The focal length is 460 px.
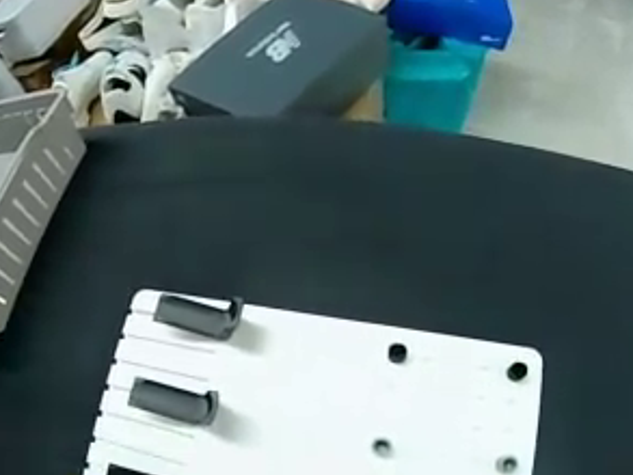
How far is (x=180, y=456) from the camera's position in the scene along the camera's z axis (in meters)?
0.263

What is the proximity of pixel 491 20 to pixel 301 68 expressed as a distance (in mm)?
720

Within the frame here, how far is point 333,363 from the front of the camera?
285 millimetres

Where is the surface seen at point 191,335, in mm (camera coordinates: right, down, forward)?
(-89, 68, 307)

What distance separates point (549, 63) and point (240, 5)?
1356 mm

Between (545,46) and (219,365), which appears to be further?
(545,46)

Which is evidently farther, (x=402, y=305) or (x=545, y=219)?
(x=545, y=219)

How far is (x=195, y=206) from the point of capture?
0.378 m

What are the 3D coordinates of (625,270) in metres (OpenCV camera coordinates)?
(0.246, 0.015, 0.304)

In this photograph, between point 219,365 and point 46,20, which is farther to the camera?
point 46,20

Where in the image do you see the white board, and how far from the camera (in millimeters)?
[355,413], 267 millimeters

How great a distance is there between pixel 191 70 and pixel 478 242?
54.2 cm

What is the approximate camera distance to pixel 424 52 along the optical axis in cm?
114.3

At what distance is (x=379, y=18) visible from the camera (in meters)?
0.712

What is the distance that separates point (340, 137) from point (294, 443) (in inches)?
10.21

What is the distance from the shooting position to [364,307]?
312 millimetres

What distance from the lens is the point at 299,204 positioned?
36.4cm

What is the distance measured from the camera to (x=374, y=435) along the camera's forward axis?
25.8cm
